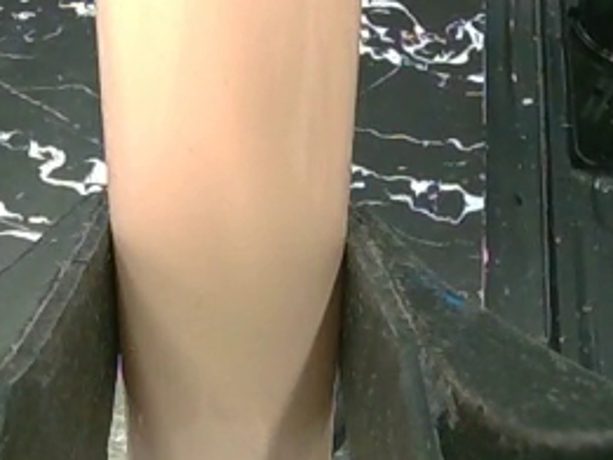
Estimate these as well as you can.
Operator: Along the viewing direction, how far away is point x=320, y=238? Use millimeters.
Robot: 119
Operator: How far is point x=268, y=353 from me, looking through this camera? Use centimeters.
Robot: 12.2
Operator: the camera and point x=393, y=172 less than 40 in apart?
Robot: yes
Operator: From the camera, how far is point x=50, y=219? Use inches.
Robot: 18.4
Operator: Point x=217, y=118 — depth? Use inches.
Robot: 4.1
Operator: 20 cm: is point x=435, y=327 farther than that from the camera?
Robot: no
